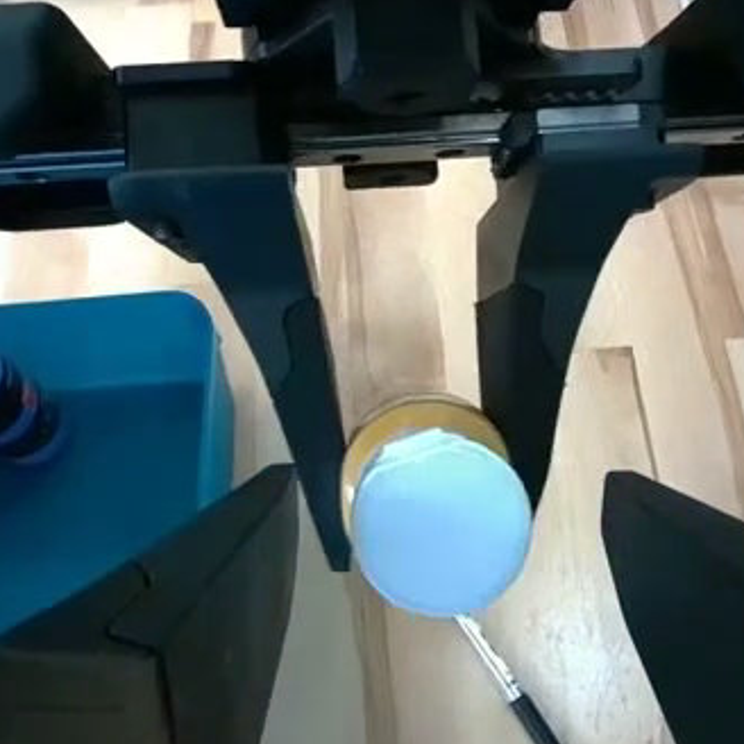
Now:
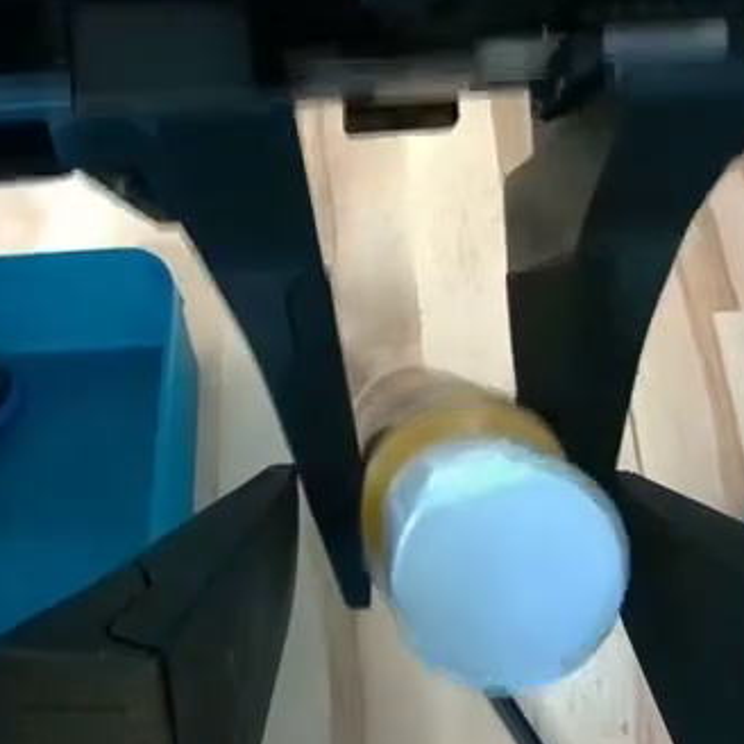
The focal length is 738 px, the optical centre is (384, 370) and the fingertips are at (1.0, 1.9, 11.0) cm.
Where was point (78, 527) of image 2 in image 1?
[123, 552]
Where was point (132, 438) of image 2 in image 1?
[173, 468]
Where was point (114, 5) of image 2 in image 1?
[159, 96]
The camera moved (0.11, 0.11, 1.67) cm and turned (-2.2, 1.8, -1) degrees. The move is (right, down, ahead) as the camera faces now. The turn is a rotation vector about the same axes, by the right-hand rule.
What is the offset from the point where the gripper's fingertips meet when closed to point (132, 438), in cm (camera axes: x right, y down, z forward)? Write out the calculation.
Same point in image 1: (173, 468)
Lens distortion: small
Without the rotation = (173, 468) rotated by (2.2, -1.8, 1) degrees = (147, 436)
Shift in x = 147 - 132 = 15 px
Pixels from centre = 147 - 384 = -237 px
Depth = (focal length × move right - pixels from centre × move ahead) / shift = (738 × 0.11 - (-237) × 1.67) / 15 = (81.18 - (-395.79)) / 15 = 476.97 / 15 = 31.8 cm
Right of the camera = (x - centre x) × depth / focal length = (132 - 384) × 31.8 / 738 = -10.9 cm
Down from the camera = (y - centre y) × depth / focal length = (438 - 370) × 31.8 / 738 = 2.9 cm
Offset = (right, down, depth) - fingertips = (-10.9, 2.9, 31.8) - (1.0, 1.9, 11.0) = (-11.9, 1.0, 20.8) cm
Between the fingers? no
